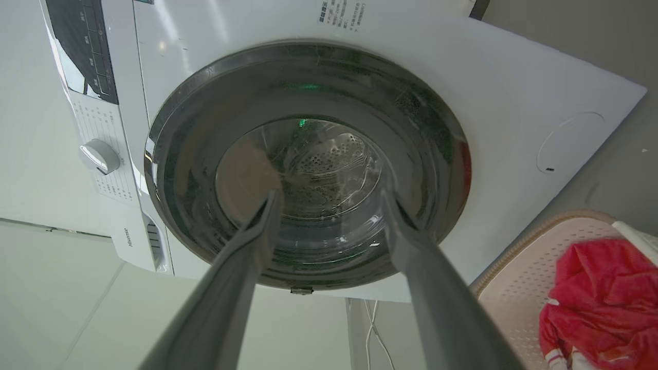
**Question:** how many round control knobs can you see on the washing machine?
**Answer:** there is one round knob.

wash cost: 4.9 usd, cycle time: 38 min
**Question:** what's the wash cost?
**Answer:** the wash cost is 4.9 usd.

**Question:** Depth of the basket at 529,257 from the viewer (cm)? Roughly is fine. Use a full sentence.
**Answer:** The basket at 529,257 lies at roughly 41 cm from the camera.

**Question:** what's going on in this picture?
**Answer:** a gripper is in front of a front-loading washing machine with its round door shut, and a basket of laundry sits off to the side.

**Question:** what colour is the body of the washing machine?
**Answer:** white

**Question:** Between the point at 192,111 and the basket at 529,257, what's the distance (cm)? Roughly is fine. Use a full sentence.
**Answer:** The distance from the point at 192,111 to the basket at 529,257 is 55 cm.

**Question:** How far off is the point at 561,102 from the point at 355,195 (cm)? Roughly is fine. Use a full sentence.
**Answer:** The point at 561,102 lies at a distance from the point at 355,195 of about 35 cm.

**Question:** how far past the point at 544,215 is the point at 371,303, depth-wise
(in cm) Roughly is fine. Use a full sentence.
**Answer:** Seen from the camera, the point at 371,303 lies further off than the point at 544,215 by about 81 cm.

